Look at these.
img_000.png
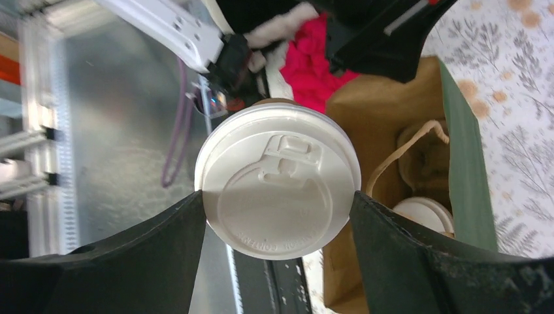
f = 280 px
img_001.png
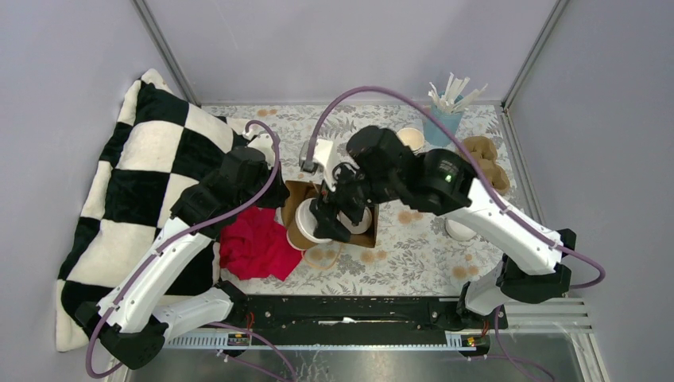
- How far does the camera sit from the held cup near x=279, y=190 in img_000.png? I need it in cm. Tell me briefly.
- 14.0 cm from the camera.
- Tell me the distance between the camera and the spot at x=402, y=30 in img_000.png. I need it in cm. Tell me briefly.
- 17.5 cm, roughly.
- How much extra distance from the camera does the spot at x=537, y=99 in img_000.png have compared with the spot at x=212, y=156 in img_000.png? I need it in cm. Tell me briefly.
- By about 32.7 cm.
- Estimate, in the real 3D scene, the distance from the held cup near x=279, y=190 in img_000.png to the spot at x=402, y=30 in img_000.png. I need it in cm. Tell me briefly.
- Just about 12.8 cm.
